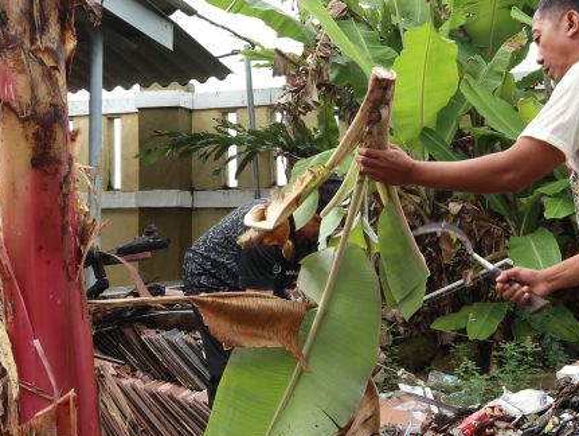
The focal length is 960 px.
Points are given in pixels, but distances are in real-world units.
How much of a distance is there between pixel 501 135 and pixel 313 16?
1.56m

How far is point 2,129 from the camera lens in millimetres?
1264

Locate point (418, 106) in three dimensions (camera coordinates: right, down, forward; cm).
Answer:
(69, -60, 522)

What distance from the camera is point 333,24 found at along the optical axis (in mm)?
5950

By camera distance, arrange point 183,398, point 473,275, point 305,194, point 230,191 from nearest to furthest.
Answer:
point 305,194 → point 183,398 → point 473,275 → point 230,191

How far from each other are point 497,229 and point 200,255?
2.90 meters

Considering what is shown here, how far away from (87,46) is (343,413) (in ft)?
18.8

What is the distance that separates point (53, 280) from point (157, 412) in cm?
330

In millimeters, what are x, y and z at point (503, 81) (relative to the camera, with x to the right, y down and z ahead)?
(1334, -859, 6098)

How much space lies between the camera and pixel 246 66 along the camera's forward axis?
8144 mm

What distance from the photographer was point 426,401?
185 inches

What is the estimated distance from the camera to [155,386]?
4.58m

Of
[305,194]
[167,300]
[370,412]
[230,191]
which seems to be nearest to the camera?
[167,300]

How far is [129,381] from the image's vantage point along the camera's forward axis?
4567 millimetres

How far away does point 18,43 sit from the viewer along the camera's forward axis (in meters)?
1.26

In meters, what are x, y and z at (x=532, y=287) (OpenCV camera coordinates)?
(0.68, 0.19, 2.75)

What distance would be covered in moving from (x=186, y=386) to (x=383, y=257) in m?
3.16

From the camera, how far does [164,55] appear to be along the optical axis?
7.80m

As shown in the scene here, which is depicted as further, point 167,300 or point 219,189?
point 219,189

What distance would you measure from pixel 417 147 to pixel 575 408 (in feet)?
6.69

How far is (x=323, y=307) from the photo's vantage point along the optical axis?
1988 mm

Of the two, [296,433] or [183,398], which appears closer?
[296,433]
